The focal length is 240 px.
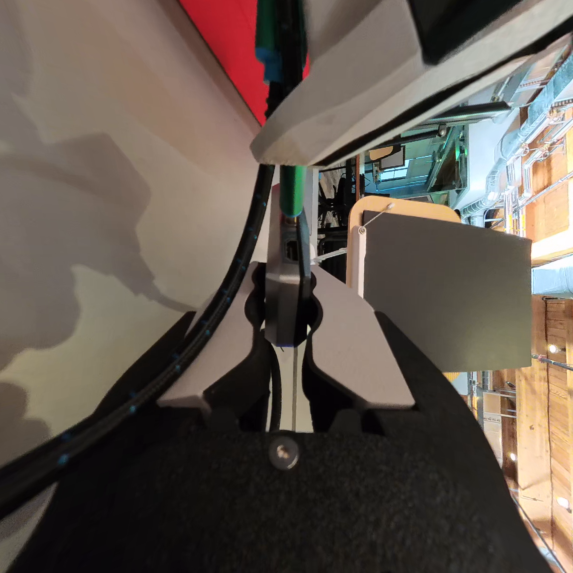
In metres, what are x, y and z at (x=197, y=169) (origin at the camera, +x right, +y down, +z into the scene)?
(-0.084, -0.111, 0.228)

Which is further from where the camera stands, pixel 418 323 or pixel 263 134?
pixel 418 323

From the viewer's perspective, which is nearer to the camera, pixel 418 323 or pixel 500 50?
pixel 500 50

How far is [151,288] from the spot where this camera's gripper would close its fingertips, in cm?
10.9

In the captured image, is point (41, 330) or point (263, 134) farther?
point (41, 330)

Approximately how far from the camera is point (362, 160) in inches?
100.18

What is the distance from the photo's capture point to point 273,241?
106 mm

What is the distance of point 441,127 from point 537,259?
3.920 metres

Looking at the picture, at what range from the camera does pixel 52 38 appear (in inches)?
4.96

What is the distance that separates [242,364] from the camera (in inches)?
2.79

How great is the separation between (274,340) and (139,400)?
5.3cm

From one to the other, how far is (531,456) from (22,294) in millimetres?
6306

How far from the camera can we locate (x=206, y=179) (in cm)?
23.9

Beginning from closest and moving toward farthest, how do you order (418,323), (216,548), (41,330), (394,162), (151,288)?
(216,548) < (41,330) < (151,288) < (418,323) < (394,162)

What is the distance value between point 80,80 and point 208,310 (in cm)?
16.6

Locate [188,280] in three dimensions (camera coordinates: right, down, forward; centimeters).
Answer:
(-8.9, -0.6, 21.7)

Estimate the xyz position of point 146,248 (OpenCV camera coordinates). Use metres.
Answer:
(-0.104, -0.028, 0.178)

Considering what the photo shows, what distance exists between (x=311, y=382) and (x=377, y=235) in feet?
1.355

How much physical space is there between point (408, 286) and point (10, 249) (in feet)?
1.578

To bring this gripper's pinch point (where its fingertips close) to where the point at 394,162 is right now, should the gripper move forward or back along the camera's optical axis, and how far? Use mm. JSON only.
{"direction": "forward", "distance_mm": 2993}

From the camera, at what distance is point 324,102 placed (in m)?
0.063

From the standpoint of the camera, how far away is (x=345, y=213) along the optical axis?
263.0 cm

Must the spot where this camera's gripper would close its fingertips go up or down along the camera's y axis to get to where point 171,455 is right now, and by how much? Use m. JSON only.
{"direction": "down", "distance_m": 0.044}

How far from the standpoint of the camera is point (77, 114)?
0.137 meters

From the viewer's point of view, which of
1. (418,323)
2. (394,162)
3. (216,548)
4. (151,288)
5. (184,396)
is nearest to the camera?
(216,548)

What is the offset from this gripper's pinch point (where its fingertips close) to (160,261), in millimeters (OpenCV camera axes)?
(-99, -9, 46)

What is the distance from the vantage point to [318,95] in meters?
0.063
